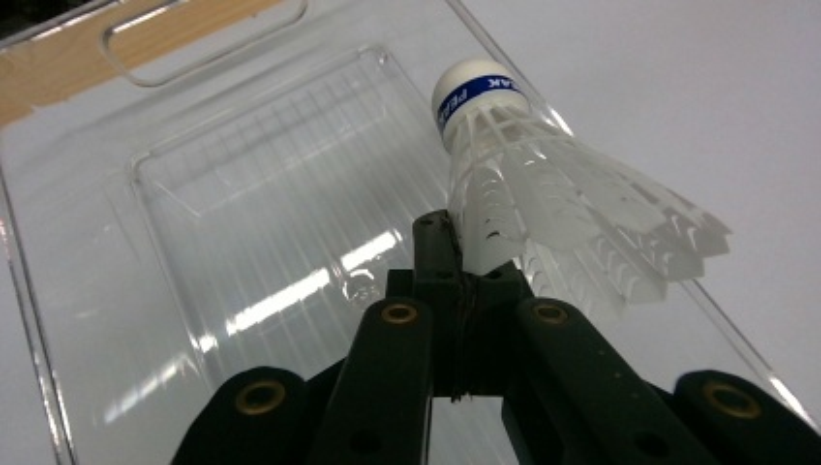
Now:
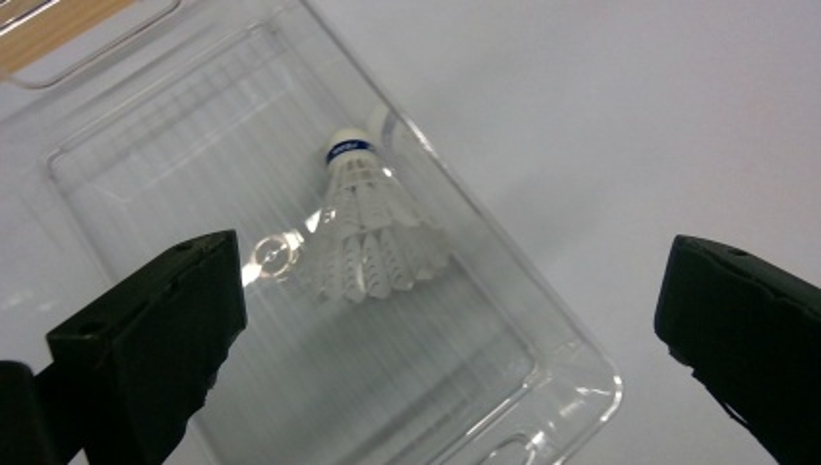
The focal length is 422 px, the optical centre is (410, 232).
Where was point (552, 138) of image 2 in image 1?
[692, 193]
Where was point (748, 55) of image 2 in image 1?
out of view
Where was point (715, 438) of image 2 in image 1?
out of view
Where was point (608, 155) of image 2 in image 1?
[761, 219]
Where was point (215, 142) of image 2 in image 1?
[312, 160]
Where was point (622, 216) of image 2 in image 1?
[782, 292]
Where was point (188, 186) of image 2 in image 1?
[277, 204]
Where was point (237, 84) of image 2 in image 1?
[341, 103]
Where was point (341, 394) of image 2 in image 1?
out of view
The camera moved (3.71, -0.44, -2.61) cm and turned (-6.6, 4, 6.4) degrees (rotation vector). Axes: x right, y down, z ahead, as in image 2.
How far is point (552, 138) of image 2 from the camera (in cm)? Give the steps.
Match in image 1: (692, 193)
Lens distortion: small
Corrected for the turn = (692, 193) rotated by (6.6, -4, -6.4) degrees = (648, 117)
Disparity in x = 648 - 552 = 96 px
Pixels from centre = 648 - 410 = 238 px
Depth = (focal length * move right - pixels from centre * move ahead) / disparity = (422 * 3.71 - 238 * (-2.61)) / 96 = (1565.62 - (-621.18)) / 96 = 2186.8 / 96 = 22.8 cm
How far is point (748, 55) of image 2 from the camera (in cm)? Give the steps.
Match in image 1: out of view, so can't triangulate
Depth ~ 23.3 cm
